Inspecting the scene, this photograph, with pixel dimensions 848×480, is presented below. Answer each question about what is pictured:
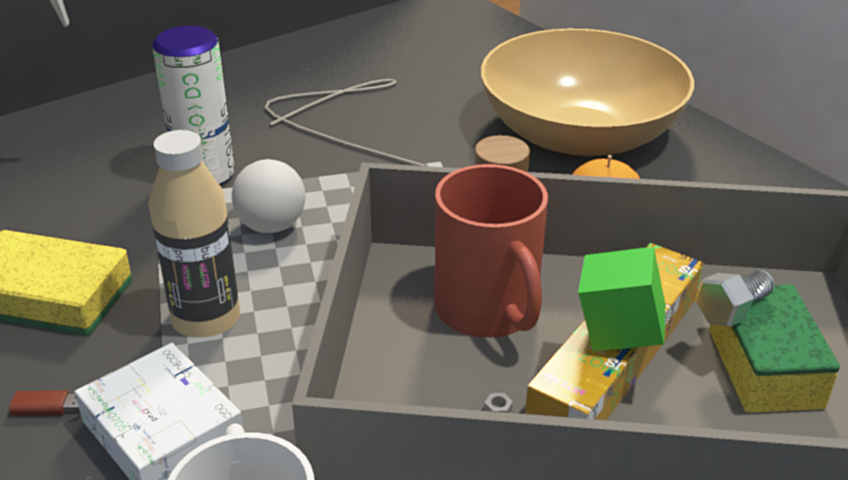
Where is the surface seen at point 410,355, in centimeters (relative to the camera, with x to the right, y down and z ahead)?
(-1.0, 8.1, 71.4)

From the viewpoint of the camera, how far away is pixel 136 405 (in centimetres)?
63.8

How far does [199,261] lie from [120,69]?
0.480 meters

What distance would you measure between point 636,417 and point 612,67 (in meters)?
0.457

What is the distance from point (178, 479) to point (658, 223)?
43.4cm

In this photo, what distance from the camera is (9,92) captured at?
3.385 ft

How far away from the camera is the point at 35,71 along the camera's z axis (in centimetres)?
103.8

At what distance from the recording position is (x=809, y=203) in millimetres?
756

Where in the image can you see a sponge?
(778, 355)

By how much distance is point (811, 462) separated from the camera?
1.837 feet

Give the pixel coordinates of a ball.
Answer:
(268,196)

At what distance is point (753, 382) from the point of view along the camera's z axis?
65.3cm

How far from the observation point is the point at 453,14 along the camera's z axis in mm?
1191

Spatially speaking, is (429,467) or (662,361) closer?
(429,467)

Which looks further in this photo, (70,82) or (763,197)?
(70,82)

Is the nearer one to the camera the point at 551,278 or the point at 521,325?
the point at 521,325

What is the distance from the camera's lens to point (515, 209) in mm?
745

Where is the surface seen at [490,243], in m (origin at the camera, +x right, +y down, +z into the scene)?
(0.045, 0.002, 0.679)

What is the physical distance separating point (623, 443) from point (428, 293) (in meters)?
0.241
